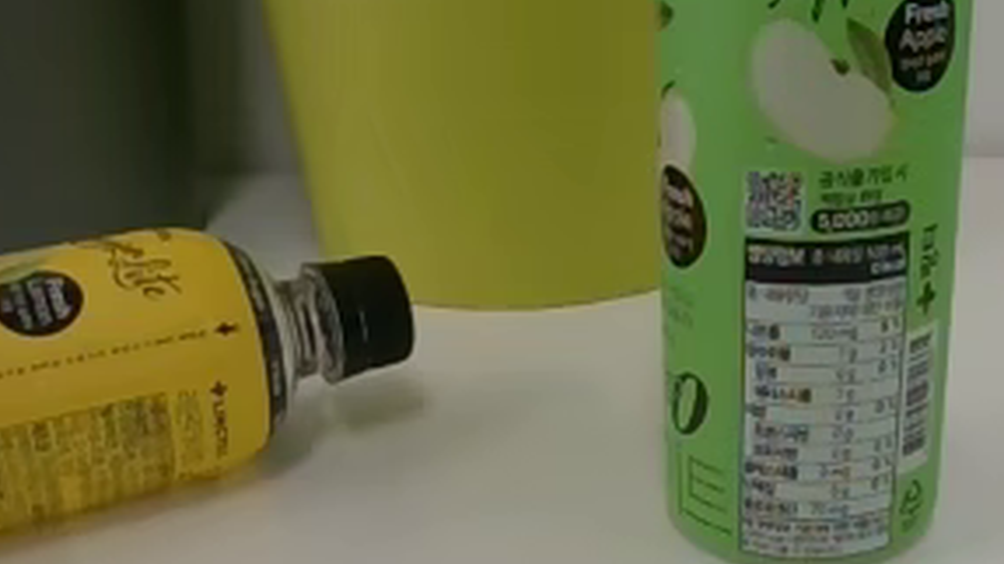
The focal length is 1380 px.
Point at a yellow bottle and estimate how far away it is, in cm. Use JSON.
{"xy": [61, 380], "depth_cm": 30.7}
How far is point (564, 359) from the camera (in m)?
0.419
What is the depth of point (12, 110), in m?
0.451
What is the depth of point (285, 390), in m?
0.342
